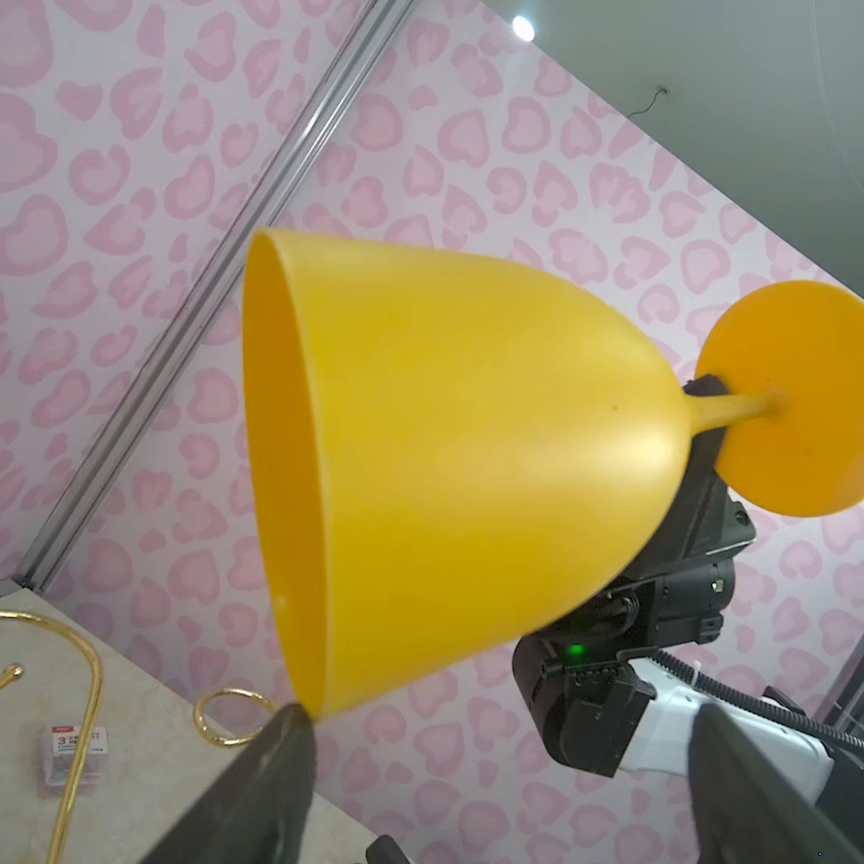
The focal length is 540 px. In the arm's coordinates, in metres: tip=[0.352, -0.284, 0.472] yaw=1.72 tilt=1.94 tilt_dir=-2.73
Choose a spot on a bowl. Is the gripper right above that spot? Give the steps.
Bowl: pixel (462, 460)
Spot straight below the gripper: below the image
Offset right in the image ≈ -0.028 m
Offset up in the image ≈ -0.008 m (measured in the arm's xy plane; from this camera angle, the point appears above the landing spot)
Image right, in the arm's axes = (cos(yaw), sin(yaw)) = (cos(1.72), sin(1.72)) = (-0.149, 0.989)
Image up, in the arm's axes = (-sin(yaw), cos(yaw)) = (-0.989, -0.149)
Move = offset right × image right + offset up × image up = -0.028 × (-0.149, 0.989) + (-0.008) × (-0.989, -0.149) = (0.012, -0.027) m
Target = tip + move = (0.352, -0.284) + (0.012, -0.027) = (0.364, -0.311) m
Length of the move = √(0.012² + (-0.027)²) = 0.030 m
Lined up (within 0.02 m)? 0.030 ≥ 0.02, so no
